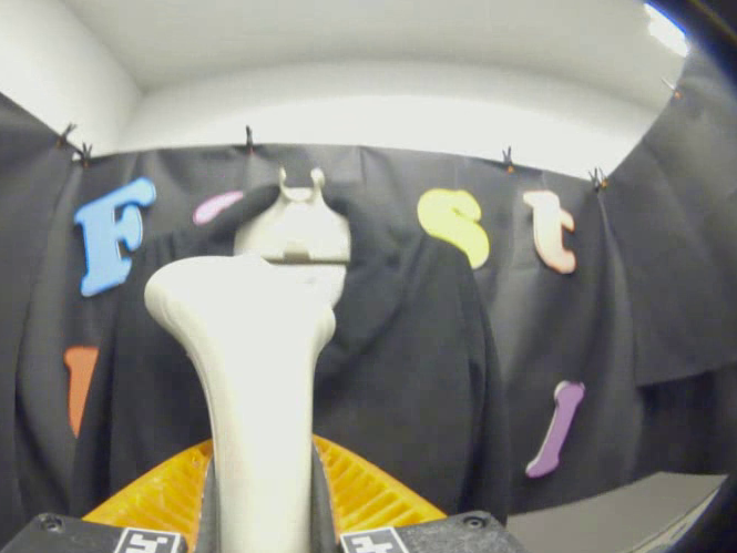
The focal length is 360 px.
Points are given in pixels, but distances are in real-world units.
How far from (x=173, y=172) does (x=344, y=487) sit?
102.9 cm

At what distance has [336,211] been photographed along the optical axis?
390 millimetres

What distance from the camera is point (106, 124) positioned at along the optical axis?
1271 mm

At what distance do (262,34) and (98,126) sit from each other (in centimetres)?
100.5

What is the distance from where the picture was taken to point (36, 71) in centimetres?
68.5

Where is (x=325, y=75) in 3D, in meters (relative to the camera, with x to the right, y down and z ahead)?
(-0.132, -1.140, 1.498)

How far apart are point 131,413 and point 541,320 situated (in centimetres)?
85.6

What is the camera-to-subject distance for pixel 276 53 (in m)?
1.54

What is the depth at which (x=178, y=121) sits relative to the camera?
139.9cm

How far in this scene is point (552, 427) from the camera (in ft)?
2.40

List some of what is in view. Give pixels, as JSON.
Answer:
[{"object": "pale hanger", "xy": [296, 226]}]

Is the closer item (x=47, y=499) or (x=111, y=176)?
(x=47, y=499)

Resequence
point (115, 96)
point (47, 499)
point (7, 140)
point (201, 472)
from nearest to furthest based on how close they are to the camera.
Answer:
point (201, 472)
point (47, 499)
point (7, 140)
point (115, 96)

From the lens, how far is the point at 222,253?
337 mm

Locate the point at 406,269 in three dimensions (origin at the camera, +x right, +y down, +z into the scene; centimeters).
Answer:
(3.7, -0.7, 34.1)

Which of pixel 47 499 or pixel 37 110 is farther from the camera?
pixel 37 110

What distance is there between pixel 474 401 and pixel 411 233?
201 millimetres

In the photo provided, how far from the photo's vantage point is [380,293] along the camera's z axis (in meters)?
0.32
